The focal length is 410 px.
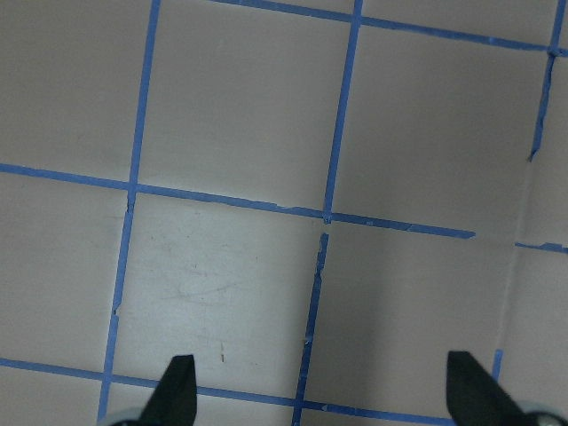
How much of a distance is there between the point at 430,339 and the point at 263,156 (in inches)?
12.21

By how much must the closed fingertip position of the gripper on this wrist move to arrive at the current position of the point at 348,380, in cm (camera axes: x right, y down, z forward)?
(6.5, 15.1, 35.8)

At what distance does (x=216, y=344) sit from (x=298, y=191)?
8.54 inches

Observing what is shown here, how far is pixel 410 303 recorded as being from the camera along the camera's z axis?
1.688 ft

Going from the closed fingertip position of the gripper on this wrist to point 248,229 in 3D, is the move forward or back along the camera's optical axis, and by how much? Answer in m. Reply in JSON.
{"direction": "forward", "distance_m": 0.346}

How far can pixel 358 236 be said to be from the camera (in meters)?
0.509

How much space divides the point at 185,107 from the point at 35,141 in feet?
0.611

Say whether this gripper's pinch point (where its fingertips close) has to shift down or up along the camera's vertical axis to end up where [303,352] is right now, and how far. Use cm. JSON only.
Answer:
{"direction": "down", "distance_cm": 11.5}

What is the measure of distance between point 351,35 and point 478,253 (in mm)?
311

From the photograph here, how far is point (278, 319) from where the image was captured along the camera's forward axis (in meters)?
0.513

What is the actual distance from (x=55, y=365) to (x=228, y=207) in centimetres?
29.2

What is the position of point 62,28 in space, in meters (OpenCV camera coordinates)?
(-0.268, -0.223, 0.491)

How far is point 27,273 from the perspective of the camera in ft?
1.655

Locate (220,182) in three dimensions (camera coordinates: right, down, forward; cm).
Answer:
(-8.1, -4.0, 50.3)

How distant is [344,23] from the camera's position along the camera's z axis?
496 mm

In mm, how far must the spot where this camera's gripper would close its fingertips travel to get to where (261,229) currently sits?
352

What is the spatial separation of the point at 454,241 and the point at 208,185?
31.3 centimetres

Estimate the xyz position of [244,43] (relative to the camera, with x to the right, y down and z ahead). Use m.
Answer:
(-0.051, -0.207, 0.495)

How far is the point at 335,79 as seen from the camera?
499 millimetres

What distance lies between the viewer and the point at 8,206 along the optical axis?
500 millimetres

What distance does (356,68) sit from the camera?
499 mm

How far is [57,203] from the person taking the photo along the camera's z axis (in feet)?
1.644
